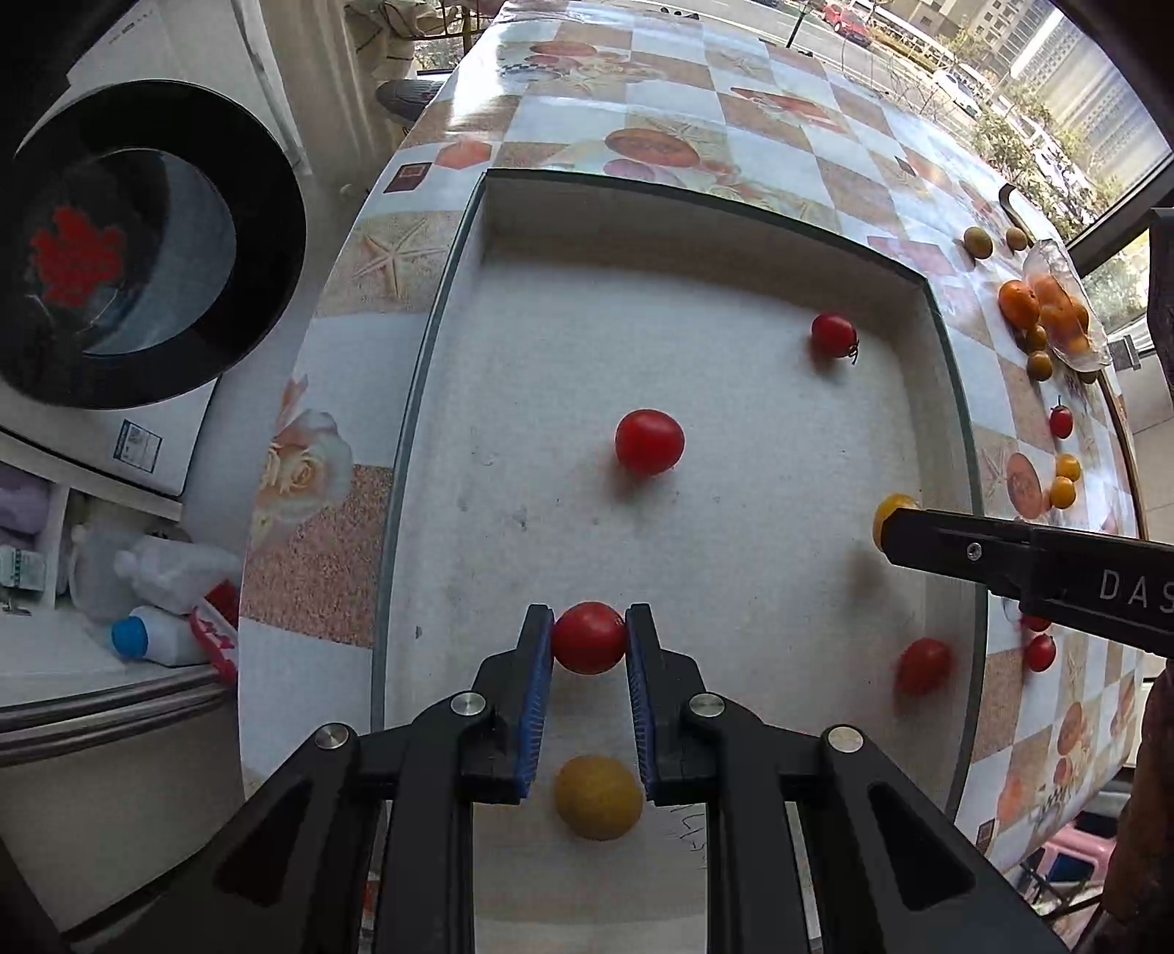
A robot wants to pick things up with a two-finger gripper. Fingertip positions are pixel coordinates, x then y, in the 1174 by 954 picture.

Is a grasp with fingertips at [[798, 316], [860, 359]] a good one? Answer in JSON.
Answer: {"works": true}

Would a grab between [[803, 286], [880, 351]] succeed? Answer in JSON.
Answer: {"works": false, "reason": "misses"}

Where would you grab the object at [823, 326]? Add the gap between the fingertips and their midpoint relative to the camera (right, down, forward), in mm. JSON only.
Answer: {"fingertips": [[769, 327], [880, 358]], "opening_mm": 61, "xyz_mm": [104, -69, 170]}

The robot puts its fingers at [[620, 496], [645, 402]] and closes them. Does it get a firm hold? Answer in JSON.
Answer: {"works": true}

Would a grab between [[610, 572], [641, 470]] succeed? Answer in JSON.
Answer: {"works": false, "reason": "finger_hits_object"}

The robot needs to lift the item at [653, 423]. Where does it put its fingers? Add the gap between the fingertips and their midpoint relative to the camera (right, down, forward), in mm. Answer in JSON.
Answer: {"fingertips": [[588, 414], [699, 486]], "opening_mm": 44, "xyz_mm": [17, -17, 149]}

